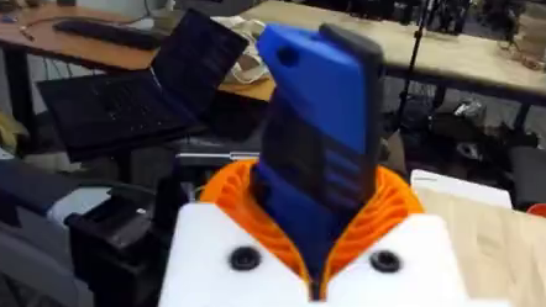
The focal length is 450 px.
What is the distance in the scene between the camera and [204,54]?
98.8 cm

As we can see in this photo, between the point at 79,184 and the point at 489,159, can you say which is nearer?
the point at 79,184

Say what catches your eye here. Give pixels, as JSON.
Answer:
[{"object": "blue handle", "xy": [318, 152]}]

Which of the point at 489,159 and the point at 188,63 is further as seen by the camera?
the point at 489,159

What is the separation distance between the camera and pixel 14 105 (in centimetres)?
237.6

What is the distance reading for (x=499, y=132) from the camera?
2.440m

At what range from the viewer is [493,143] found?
7.797 feet

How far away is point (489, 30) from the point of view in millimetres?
4729

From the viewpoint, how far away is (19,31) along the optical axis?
1695 mm

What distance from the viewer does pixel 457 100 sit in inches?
126.33

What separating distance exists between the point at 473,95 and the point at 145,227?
3330 mm

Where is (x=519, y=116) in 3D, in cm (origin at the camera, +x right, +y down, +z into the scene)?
(149.6, -22.5, 264.0)

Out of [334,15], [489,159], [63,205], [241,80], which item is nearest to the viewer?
[63,205]

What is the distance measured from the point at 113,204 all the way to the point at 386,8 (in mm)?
2786

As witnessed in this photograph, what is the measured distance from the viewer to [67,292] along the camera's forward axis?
0.420 m

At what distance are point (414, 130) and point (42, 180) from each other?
8.213 ft

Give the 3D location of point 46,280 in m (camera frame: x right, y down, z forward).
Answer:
(-0.204, 0.115, 0.430)

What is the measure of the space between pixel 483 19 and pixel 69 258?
18.702 ft
